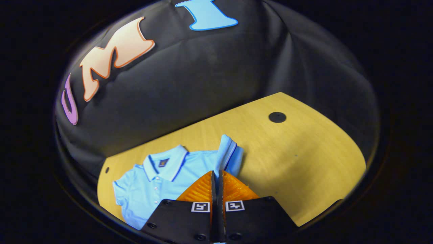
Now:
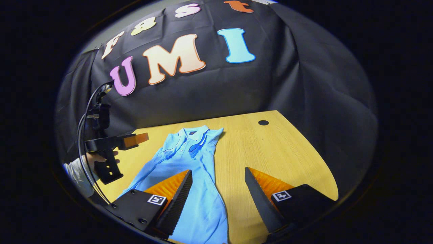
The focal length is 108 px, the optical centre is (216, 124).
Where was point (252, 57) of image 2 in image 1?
[233, 21]
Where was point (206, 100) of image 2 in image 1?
[169, 99]
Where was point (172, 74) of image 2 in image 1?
[106, 75]
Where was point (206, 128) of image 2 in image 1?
[182, 150]
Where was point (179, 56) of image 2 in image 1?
[115, 47]
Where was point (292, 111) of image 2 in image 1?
[294, 91]
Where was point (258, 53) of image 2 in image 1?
[240, 17]
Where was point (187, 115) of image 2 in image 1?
[149, 130]
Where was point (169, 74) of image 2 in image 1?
[103, 76]
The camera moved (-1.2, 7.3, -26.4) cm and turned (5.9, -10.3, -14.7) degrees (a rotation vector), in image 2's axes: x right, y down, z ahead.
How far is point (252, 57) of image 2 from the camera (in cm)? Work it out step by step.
In image 1: (233, 21)
Lens distortion: too large to triangulate
Depth ~ 47.4 cm
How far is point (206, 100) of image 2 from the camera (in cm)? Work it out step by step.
In image 1: (169, 99)
Lens distortion: too large to triangulate
Depth ~ 60.8 cm
